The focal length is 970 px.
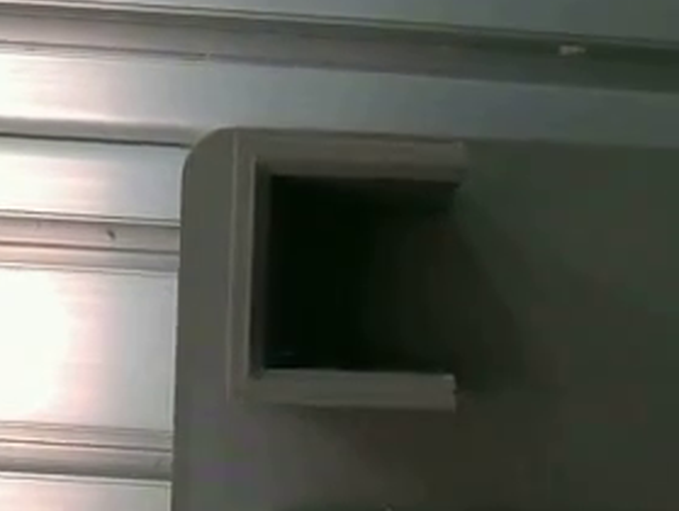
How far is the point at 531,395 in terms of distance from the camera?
173 millimetres

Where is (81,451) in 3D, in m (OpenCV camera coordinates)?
(-0.049, 0.037, 0.181)

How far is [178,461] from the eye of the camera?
173mm

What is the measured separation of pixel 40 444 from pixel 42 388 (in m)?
0.011

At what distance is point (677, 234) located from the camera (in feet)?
0.574

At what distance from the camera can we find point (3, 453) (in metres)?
0.181

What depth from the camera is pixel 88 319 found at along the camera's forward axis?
0.596ft

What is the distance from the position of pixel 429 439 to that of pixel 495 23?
79 mm

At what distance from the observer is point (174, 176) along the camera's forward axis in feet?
0.601

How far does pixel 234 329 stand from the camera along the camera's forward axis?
0.137 m

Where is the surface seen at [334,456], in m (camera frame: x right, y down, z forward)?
(-0.001, 0.037, 0.173)

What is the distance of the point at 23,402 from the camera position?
7.12 inches

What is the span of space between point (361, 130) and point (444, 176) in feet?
0.157
